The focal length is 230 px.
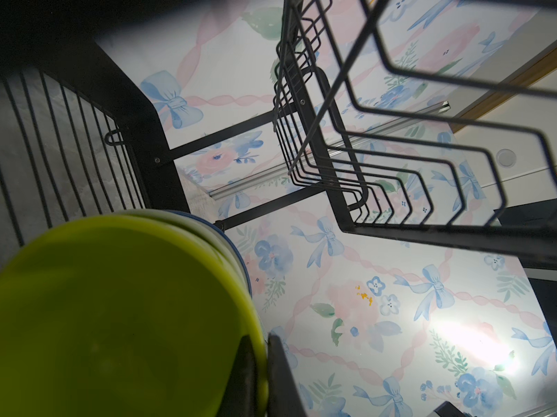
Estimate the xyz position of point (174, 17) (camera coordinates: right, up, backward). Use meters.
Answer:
(-0.114, 0.194, -0.249)

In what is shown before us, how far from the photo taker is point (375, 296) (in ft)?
2.684

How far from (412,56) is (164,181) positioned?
1.980 feet

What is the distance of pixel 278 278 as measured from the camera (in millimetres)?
821

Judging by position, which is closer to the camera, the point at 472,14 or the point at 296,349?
the point at 472,14

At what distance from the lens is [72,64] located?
0.166 metres

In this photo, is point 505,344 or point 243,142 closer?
point 243,142

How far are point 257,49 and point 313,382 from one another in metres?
0.886

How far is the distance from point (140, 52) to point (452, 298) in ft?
3.373

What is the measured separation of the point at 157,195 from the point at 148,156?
4.0cm

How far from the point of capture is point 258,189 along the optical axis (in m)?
0.857

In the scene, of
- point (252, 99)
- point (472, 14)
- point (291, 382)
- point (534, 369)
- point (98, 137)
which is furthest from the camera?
point (534, 369)

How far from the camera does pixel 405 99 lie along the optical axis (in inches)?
30.15

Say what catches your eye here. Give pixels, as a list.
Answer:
- lime green bowl [113, 325]

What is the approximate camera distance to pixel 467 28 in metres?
0.547

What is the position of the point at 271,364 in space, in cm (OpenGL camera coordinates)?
(-0.3, -4.7, -7.4)

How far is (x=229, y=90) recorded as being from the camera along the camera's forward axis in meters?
0.396

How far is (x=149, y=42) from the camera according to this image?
0.259 m
